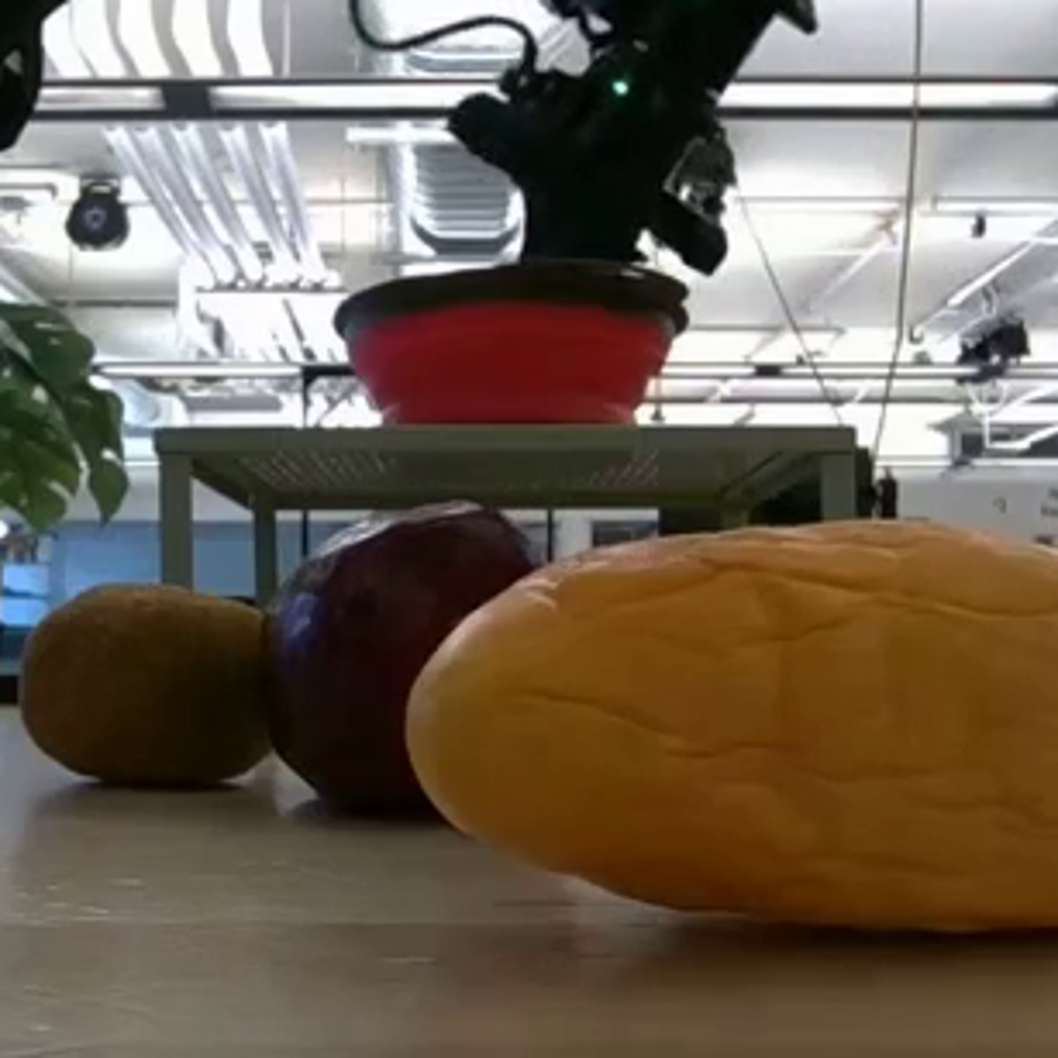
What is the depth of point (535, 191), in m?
0.542
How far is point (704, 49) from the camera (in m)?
0.550
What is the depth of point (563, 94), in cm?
60.0
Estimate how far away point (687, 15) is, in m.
0.547
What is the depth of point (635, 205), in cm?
61.9
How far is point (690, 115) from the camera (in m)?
0.567
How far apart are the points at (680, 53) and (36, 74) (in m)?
0.305
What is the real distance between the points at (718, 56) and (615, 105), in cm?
5.4
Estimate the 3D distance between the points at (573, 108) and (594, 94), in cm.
2.0
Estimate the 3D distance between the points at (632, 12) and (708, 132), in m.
0.075
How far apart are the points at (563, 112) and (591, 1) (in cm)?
5.7
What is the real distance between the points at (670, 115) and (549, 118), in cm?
7.4
